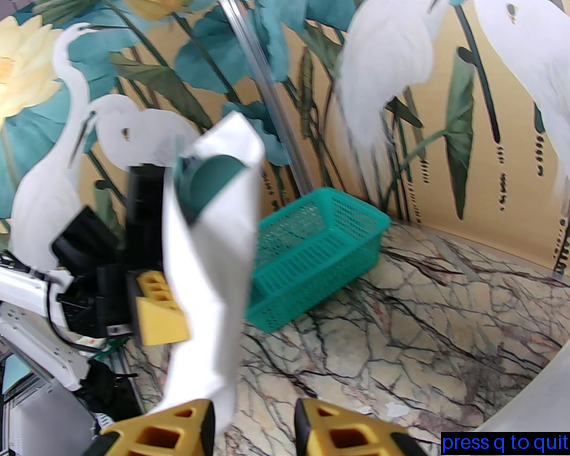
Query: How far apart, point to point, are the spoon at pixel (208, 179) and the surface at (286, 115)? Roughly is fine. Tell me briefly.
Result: The distance is about 77 cm.
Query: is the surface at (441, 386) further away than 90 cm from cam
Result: No.
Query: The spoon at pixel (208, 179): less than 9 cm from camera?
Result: No.
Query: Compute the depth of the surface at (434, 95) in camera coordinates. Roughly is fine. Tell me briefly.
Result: Close to 48 cm.
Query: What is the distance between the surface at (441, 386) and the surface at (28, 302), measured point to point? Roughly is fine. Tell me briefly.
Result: About 58 cm.
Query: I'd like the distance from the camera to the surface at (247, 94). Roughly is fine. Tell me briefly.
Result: Somewhere near 82 cm.
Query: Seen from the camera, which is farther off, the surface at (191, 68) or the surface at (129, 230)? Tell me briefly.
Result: The surface at (191, 68), it's more distant.
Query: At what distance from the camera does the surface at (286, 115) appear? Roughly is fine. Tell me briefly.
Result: Approximately 87 cm.
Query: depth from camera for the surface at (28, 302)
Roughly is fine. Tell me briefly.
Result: I'd estimate 27 cm.
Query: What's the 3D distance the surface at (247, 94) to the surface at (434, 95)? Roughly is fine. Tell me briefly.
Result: Roughly 52 cm.
